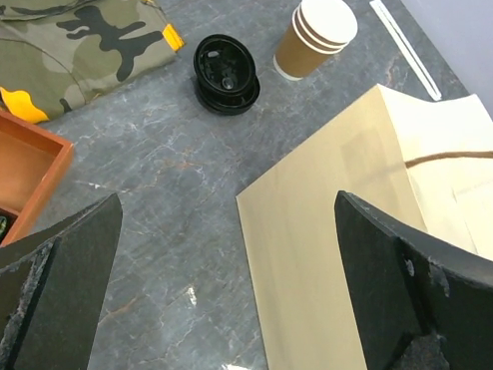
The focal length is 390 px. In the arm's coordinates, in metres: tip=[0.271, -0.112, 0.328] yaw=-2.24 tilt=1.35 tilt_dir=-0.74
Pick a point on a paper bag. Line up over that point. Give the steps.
Paper bag: pixel (321, 356)
Going straight down, the gripper lands at: (134, 295)
Error right in the picture ≈ 0.157 m
Error up in the picture ≈ -0.058 m
Picture right, in the arm's axes = (cos(yaw), sin(yaw)) = (cos(-2.24), sin(-2.24)) = (-0.620, -0.784)
Picture up, in the arm's axes = (-sin(yaw), cos(yaw)) = (0.784, -0.620)
Move = error right · picture right + error up · picture up = 0.157 · (-0.620, -0.784) + (-0.058) · (0.784, -0.620) = (-0.143, -0.087) m
Target = tip + move = (0.271, -0.112) + (-0.143, -0.087) = (0.128, -0.199) m
Length of the move = √((-0.143)² + (-0.087)²) = 0.167 m
Lined up before the move (within 0.02 m)? 0.167 ≥ 0.02, so no
